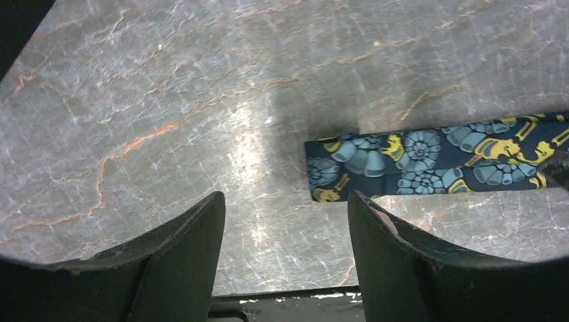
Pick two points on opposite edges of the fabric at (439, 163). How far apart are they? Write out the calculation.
Actual size: about 5.6 cm
Edge pixels: (436, 128), (442, 193)
Size in pixels = sqrt((442 - 436)^2 + (193 - 128)^2) = 65 px
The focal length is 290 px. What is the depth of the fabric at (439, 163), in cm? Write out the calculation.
Depth = focal length * actual size / size in pixels = 290 * 5.6 / 65 = 25.0 cm
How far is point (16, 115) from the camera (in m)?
0.25
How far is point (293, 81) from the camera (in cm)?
23.6
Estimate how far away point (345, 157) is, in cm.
20.0
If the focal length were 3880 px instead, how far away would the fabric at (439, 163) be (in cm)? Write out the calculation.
Depth = focal length * actual size / size in pixels = 3880 * 5.6 / 65 = 334.3 cm
